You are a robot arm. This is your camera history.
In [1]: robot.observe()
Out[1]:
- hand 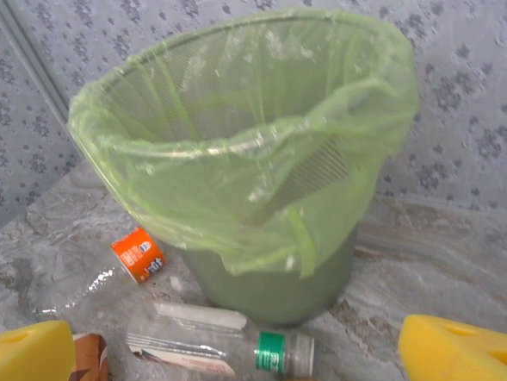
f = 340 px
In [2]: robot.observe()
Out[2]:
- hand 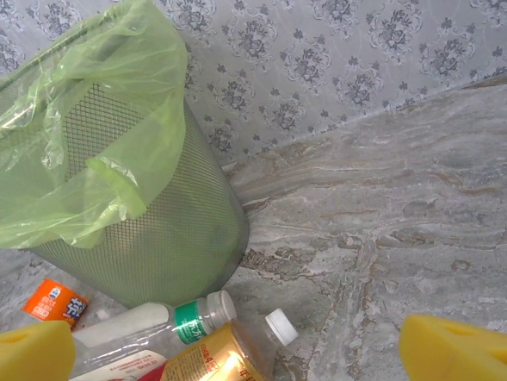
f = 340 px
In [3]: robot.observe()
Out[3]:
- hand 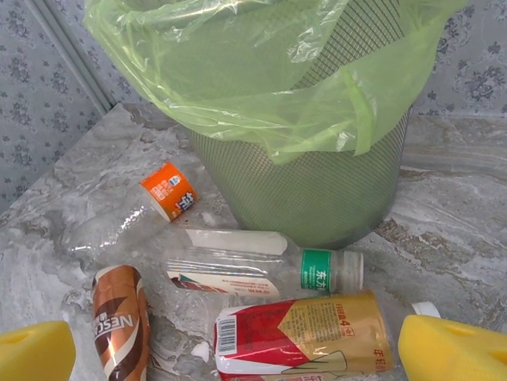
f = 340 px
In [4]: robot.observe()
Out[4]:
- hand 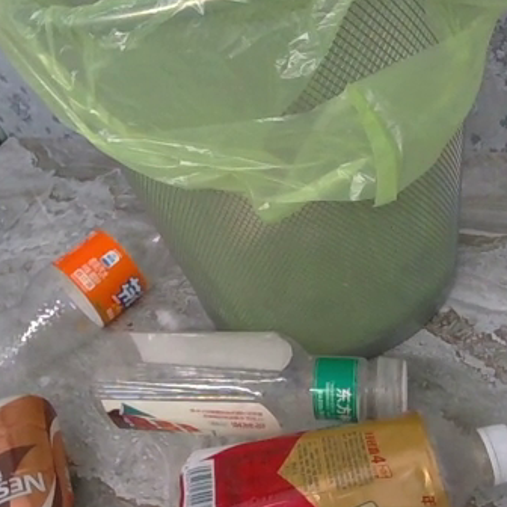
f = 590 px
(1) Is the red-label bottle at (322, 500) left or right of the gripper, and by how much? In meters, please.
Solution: 0.04 right
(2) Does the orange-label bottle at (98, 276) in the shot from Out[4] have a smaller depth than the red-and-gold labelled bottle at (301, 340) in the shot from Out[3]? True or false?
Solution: False.
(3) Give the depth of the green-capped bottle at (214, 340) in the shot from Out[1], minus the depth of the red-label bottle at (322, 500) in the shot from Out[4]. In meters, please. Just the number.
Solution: 0.06
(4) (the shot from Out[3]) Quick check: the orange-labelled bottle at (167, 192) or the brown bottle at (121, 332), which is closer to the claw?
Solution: brown bottle
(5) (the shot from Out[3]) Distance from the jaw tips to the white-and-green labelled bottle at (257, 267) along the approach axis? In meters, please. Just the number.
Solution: 0.20
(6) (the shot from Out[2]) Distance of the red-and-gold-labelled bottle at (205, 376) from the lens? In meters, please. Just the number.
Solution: 0.27
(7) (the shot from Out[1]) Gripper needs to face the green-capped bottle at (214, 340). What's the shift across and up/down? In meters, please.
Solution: 0.02 left and 0.21 down
